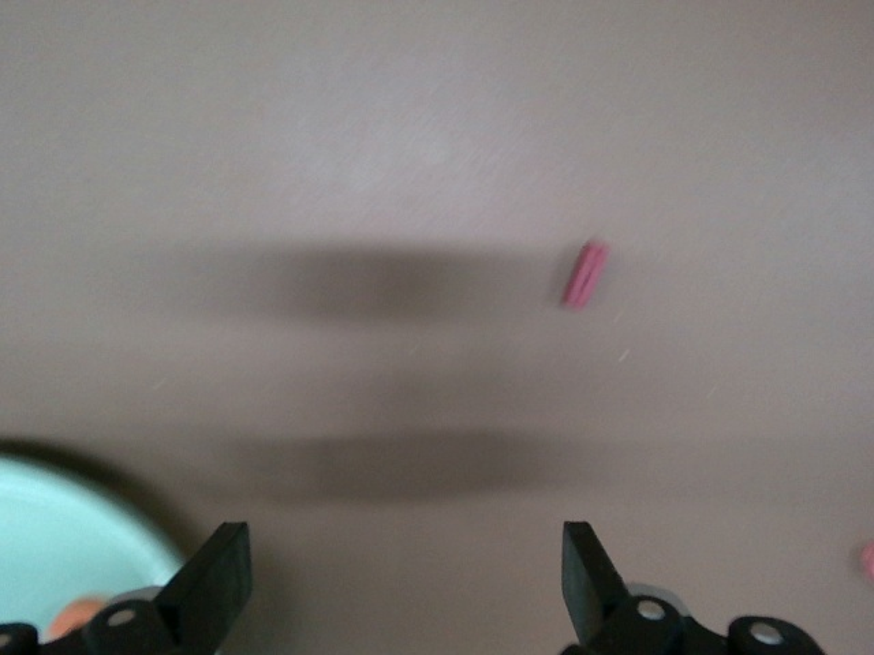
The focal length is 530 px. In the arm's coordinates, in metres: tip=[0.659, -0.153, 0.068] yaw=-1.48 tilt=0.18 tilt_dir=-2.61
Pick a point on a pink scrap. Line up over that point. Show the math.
Pink scrap: at (593, 255)
Spot straight below the gripper: (404, 431)
Offset right in the picture ≈ 0.082 m
Offset up in the picture ≈ 0.077 m
Picture right, in the arm's axes = (cos(yaw), sin(yaw)) = (cos(-1.48), sin(-1.48)) = (0.091, -0.996)
Picture up, in the arm's axes = (-sin(yaw), cos(yaw)) = (0.996, 0.091)
Move = offset right × picture right + offset up × picture up = 0.082 × (0.091, -0.996) + 0.077 × (0.996, 0.091) = (0.084, -0.075) m
Goal = tip + move = (0.659, -0.153) + (0.084, -0.075) = (0.743, -0.228) m
Length of the move = √(0.084² + (-0.075)²) = 0.113 m
Lined up before the move (within 0.02 m)? 0.113 ≥ 0.02, so no
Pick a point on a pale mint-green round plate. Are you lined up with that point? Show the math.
Pale mint-green round plate: at (74, 542)
Spot straight below the gripper: (404, 431)
Offset right in the picture ≈ -0.145 m
Offset up in the picture ≈ -0.040 m
Picture right, in the arm's axes = (cos(yaw), sin(yaw)) = (cos(-1.48), sin(-1.48)) = (0.091, -0.996)
Picture up, in the arm's axes = (-sin(yaw), cos(yaw)) = (0.996, 0.091)
Move = offset right × picture right + offset up × picture up = -0.145 × (0.091, -0.996) + (-0.040) × (0.996, 0.091) = (-0.053, 0.141) m
Goal = tip + move = (0.659, -0.153) + (-0.053, 0.141) = (0.606, -0.012) m
Length of the move = √((-0.053)² + 0.141²) = 0.151 m
Lined up (within 0.02 m)? 0.151 ≥ 0.02, so no
